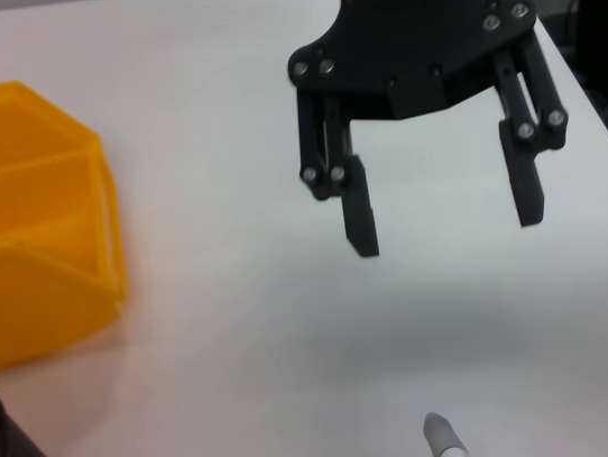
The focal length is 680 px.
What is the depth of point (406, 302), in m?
0.444
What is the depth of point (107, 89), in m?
0.617
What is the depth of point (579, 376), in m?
0.404
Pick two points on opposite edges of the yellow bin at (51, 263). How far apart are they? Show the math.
Real span ≈ 15.6 cm
Opposite edges: (51, 106), (51, 350)
Apparent span = 350 − 106 = 244 px
